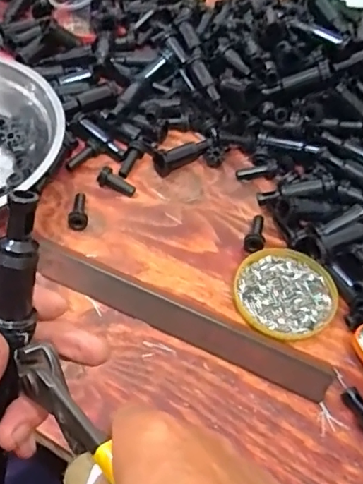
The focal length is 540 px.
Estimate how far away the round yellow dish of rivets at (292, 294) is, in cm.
46.0
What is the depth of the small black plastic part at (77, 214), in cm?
50.5
